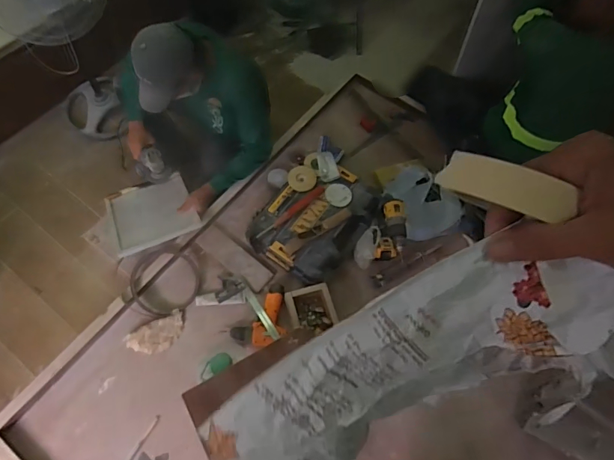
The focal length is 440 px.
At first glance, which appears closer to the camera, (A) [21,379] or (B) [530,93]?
(B) [530,93]

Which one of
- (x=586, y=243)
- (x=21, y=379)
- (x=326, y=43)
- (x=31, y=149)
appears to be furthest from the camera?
(x=326, y=43)

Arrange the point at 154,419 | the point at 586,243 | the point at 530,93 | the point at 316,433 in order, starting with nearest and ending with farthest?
the point at 586,243
the point at 316,433
the point at 154,419
the point at 530,93

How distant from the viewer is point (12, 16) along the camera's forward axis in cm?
171.1

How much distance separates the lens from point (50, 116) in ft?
7.206

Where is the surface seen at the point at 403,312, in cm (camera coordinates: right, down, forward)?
(6.8, 5.8, 31.5)

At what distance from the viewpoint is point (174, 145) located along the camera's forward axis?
1.686 meters

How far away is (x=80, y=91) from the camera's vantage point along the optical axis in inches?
86.21

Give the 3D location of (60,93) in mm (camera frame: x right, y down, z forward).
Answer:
(-1266, -702, 2181)

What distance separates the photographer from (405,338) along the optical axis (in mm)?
325

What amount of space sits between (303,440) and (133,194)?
1498 mm

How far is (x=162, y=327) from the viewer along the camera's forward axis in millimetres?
1422

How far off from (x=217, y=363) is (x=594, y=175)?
3.399 feet

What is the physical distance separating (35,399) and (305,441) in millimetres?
1285

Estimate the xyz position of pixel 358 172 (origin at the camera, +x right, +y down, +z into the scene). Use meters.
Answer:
(0.206, -0.233, 1.767)

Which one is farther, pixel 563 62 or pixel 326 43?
pixel 326 43

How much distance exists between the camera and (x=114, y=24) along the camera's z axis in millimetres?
2340

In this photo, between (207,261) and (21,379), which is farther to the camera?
(21,379)

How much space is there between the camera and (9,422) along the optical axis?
1275mm

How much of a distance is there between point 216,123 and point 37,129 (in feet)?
3.691

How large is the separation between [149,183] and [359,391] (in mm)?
1534

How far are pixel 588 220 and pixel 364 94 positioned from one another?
1.699 m

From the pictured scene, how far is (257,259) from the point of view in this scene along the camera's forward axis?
4.905ft
